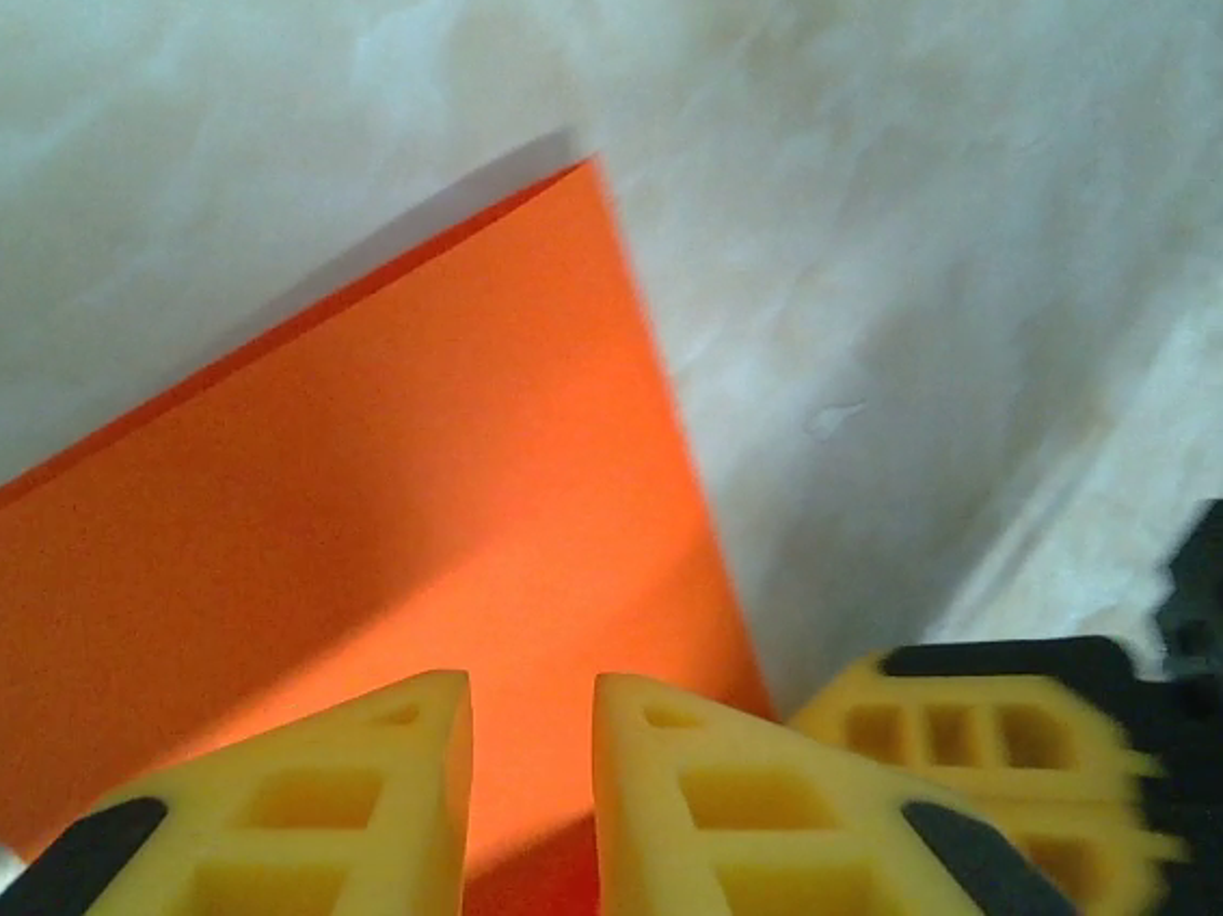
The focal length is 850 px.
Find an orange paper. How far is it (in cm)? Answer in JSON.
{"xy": [437, 474], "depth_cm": 10.9}
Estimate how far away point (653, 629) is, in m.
0.138
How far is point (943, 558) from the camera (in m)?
0.194
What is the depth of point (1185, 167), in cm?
24.7
